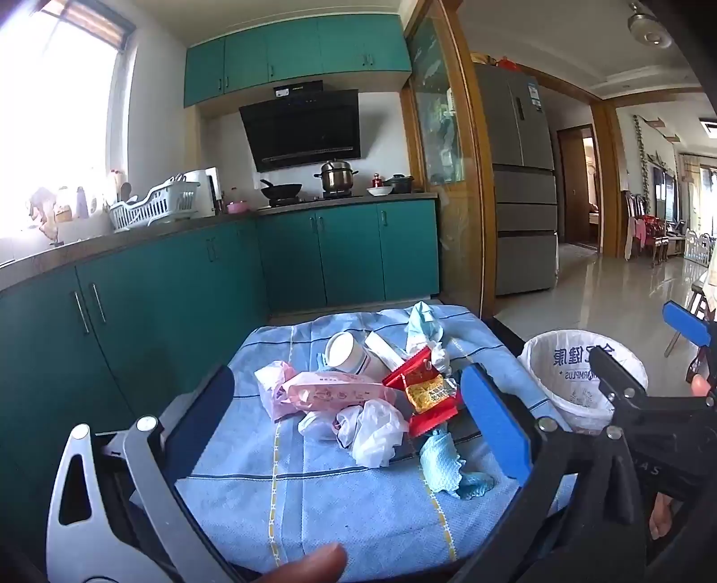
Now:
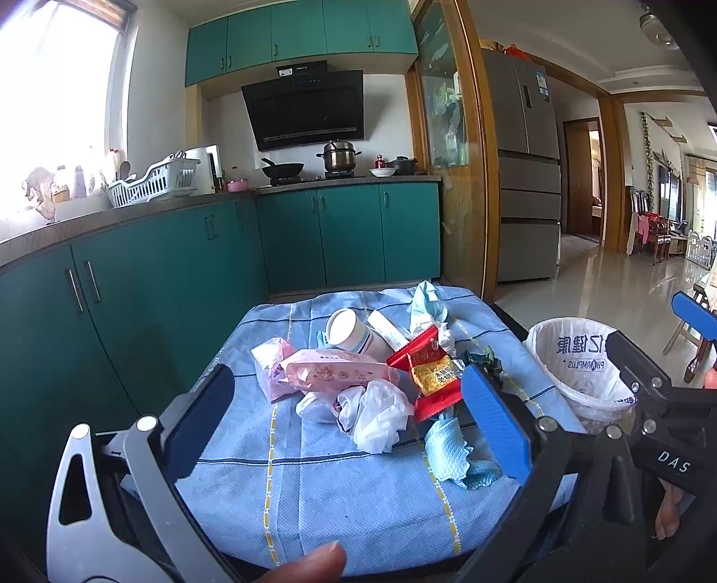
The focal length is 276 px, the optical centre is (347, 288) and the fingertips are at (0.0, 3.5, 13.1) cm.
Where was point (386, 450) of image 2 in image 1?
[383, 465]
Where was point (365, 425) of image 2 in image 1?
[363, 442]
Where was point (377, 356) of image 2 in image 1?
[375, 376]
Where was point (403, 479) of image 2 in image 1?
[399, 491]
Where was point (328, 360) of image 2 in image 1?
[327, 382]
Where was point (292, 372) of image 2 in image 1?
[294, 394]
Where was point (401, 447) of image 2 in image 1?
[397, 462]
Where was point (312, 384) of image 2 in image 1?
[312, 404]
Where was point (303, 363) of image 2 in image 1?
[304, 385]
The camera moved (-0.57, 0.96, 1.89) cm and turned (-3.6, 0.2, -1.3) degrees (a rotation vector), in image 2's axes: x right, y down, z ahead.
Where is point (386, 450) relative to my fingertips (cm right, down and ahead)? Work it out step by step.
In image 1: (383, 465)
Lens distortion: too large to triangulate
Estimated depth ≈ 23.3 cm
Right of the camera ≈ 3.8 cm
Down from the camera ≈ 15.8 cm
Offset = (right, down, depth) − fingertips = (3.8, 15.8, 23.3) − (0.0, 3.5, 13.1) = (3.8, 12.3, 10.2) cm
Is that point where the fingertips would close? no
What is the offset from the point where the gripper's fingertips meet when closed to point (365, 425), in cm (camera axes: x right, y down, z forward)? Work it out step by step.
In image 1: (363, 442)
Lens distortion: too large to triangulate
Estimated depth ≈ 23.1 cm
Right of the camera ≈ 1.6 cm
Down from the camera ≈ 12.6 cm
Offset = (right, down, depth) − fingertips = (1.6, 12.6, 23.1) − (0.0, 3.5, 13.1) = (1.6, 9.1, 10.0) cm
Is that point where the fingertips would close? no
